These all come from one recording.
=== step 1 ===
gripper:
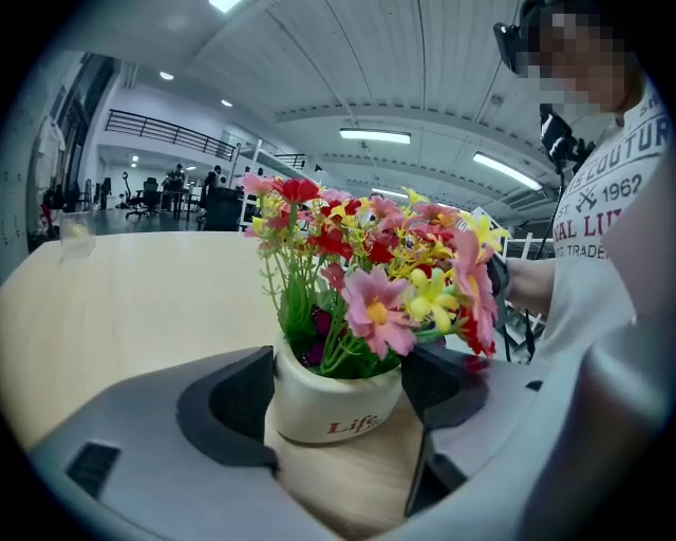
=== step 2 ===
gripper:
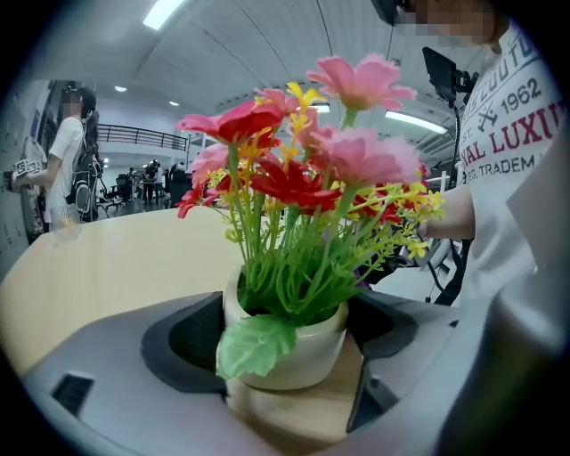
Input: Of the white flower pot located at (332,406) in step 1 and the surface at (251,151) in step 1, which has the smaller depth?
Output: white flower pot located at (332,406) in step 1
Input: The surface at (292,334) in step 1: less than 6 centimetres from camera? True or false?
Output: False
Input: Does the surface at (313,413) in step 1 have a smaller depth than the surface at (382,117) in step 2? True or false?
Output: True
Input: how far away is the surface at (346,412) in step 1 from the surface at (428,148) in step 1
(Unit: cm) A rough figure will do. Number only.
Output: 382
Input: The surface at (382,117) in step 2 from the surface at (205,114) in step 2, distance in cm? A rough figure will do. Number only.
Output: 425
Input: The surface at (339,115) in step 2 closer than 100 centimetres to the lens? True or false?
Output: False
